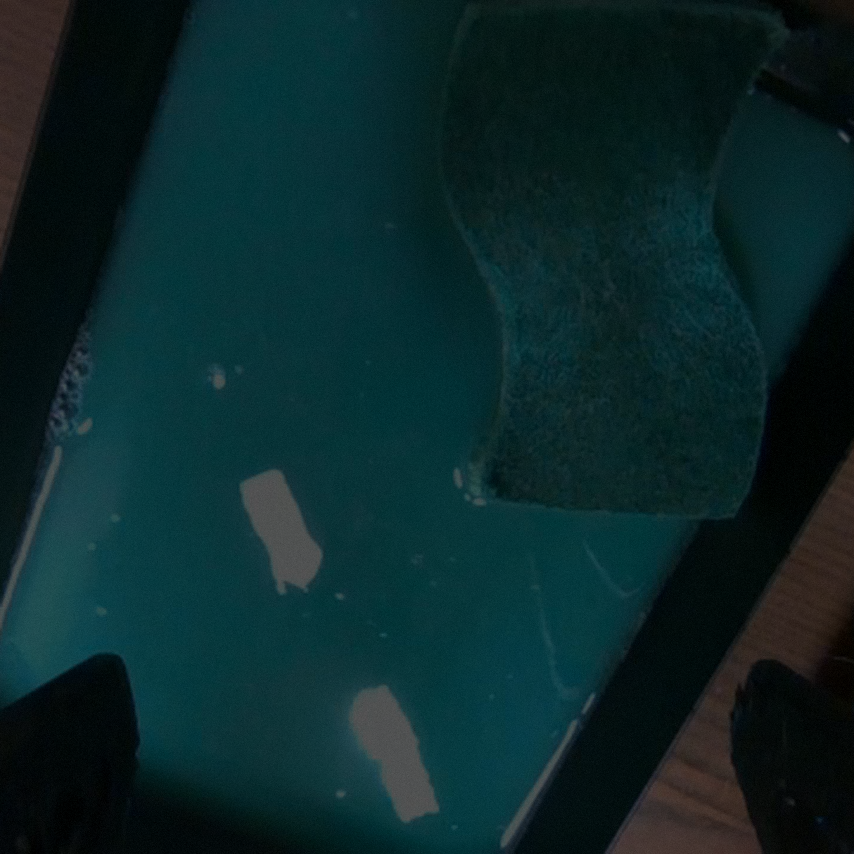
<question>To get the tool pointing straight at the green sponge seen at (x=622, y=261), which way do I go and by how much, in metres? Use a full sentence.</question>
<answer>The gripper is lined up with the green sponge seen at (x=622, y=261) once it moves 0.043 m to the right and 0.029 m up.</answer>
